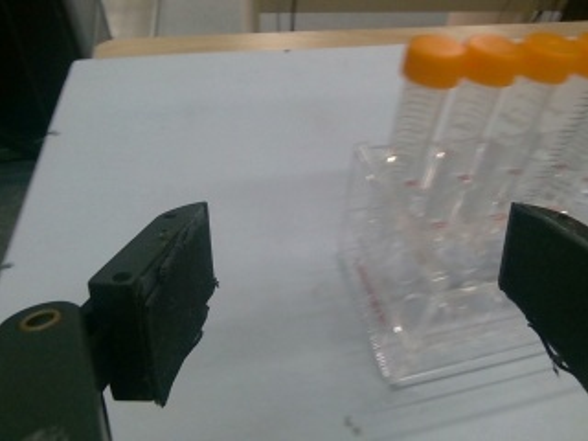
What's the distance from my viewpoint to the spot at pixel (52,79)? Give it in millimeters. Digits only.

1226

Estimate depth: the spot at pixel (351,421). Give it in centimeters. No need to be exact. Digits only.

16

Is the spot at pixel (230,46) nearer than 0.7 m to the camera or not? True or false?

true

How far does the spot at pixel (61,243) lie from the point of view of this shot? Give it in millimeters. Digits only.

224

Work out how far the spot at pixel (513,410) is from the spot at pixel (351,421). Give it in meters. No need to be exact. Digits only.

0.07

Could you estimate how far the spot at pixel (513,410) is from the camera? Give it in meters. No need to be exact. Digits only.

0.16

